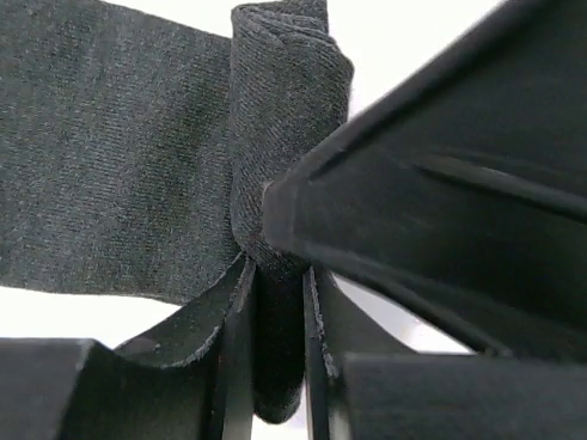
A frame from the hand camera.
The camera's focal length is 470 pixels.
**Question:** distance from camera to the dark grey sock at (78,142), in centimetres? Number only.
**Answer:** 14.5

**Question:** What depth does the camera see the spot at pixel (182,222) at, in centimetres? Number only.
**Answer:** 15.0

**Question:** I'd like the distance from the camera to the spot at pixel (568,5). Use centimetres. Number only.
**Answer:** 5.4

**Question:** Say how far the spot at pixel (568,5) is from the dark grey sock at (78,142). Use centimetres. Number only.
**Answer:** 13.5

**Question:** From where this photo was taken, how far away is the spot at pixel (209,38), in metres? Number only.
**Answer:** 0.148

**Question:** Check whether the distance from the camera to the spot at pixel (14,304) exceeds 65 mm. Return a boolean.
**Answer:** True

